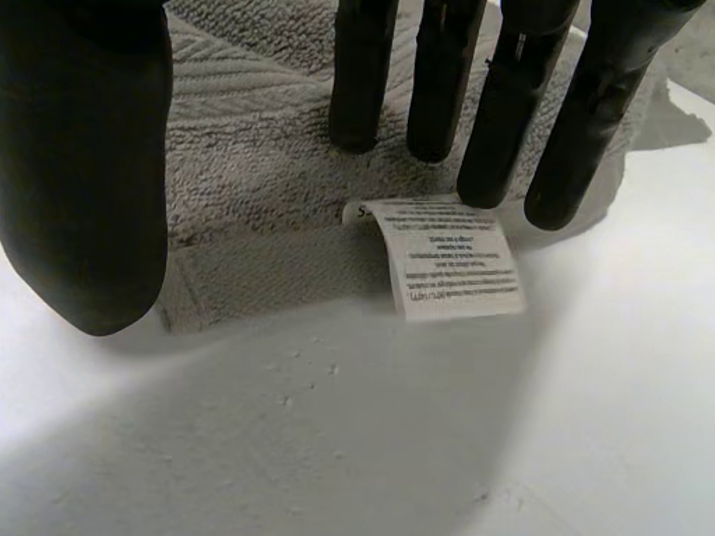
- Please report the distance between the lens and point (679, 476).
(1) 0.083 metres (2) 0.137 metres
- (2)
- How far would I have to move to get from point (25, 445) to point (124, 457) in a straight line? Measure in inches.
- 0.6 inches
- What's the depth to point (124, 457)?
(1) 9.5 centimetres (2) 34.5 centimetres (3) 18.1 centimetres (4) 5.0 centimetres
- (1)
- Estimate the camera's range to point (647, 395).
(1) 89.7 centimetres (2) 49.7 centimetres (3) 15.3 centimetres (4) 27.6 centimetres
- (3)
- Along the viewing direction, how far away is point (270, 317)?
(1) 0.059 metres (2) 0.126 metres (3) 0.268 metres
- (2)
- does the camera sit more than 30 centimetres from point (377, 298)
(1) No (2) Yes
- (1)
